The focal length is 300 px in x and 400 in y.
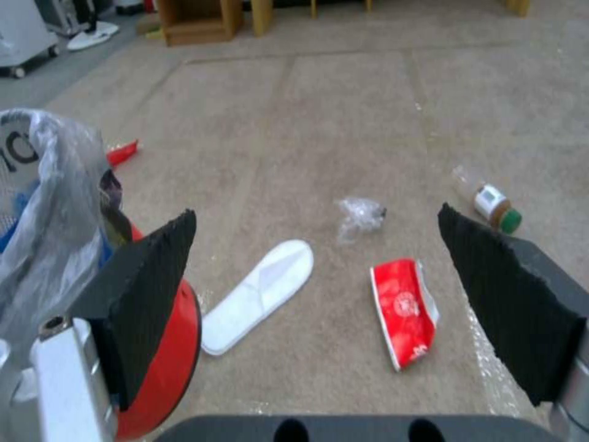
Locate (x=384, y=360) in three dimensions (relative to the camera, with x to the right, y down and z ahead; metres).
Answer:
(0.154, 0.180, 0.519)

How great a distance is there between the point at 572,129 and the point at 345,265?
0.760 meters

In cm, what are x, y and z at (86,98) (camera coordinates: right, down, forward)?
(-98.0, -43.4, 139.0)

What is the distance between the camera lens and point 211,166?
3.082 feet

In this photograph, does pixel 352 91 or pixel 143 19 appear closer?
pixel 352 91

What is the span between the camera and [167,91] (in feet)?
4.373

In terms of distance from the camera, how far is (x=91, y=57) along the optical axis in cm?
177.3

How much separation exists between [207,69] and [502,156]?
1249mm

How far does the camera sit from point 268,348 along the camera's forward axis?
0.555m

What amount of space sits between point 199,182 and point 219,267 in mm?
292

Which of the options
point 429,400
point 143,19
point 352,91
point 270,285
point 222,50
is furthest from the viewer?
point 143,19

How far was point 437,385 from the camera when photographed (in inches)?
19.12

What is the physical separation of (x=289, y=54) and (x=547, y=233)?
1178 millimetres

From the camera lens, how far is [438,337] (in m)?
0.534

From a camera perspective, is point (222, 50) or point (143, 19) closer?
point (222, 50)

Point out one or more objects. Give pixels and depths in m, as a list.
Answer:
- white slipper (261,295): 0.618 m

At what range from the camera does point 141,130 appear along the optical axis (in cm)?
113.9

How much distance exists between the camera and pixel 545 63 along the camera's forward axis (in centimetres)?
111.1
